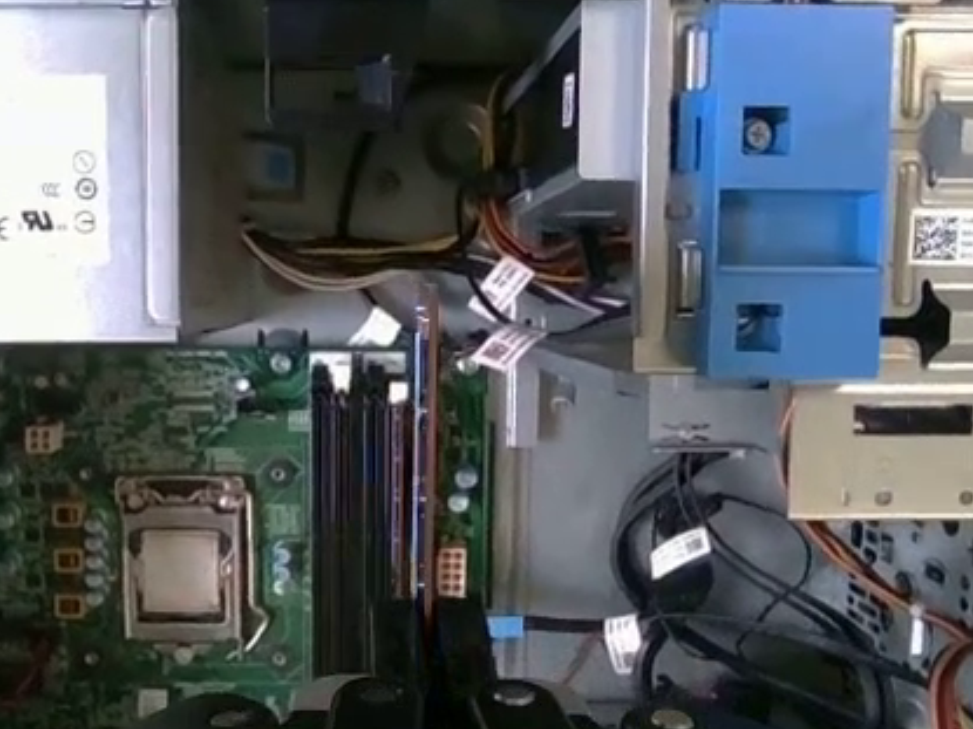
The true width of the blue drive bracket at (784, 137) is 4.2 centimeters.
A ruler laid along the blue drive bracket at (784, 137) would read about 8.1 centimeters.
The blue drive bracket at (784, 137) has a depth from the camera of 20.3 centimeters.
